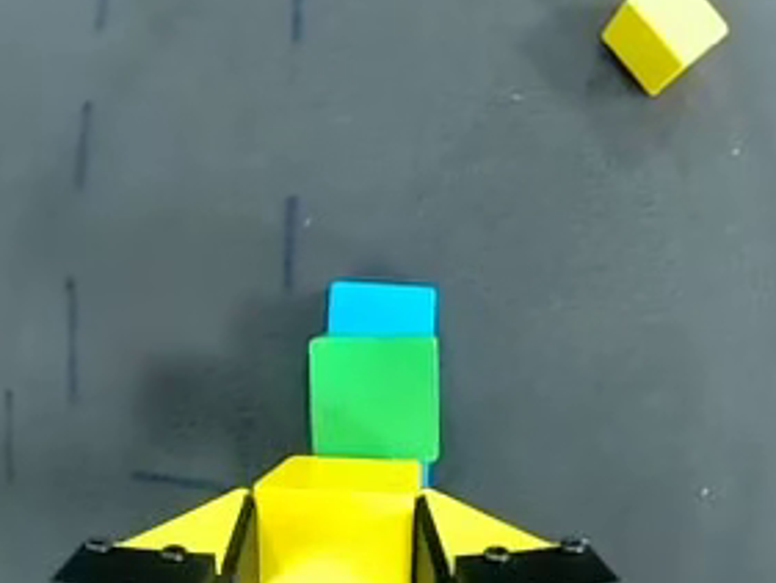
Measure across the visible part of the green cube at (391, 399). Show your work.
Physical size ≈ 2.9 cm
Opposite edges: (310, 399), (437, 399)
Size in pixels = 437 − 310 = 127 px
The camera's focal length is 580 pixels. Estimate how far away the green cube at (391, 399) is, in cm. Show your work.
Distance = focal length × physical size ÷ size in pixels = 580 × 2.9 ÷ 127 = 13.2 cm
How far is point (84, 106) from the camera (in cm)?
20.7
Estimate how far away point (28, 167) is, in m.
0.209
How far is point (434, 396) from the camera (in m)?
0.131
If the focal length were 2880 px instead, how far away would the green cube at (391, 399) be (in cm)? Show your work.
Distance = focal length × physical size ÷ size in pixels = 2880 × 2.9 ÷ 127 = 65.8 cm
